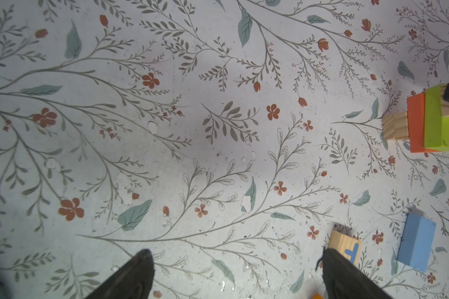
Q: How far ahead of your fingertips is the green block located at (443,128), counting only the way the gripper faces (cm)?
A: 10.6 cm
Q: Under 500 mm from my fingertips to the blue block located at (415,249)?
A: yes
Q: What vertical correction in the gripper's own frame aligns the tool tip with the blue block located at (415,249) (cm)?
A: 10.5 cm down
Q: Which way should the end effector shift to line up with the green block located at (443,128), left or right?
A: right
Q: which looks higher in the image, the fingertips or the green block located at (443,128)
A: the green block located at (443,128)
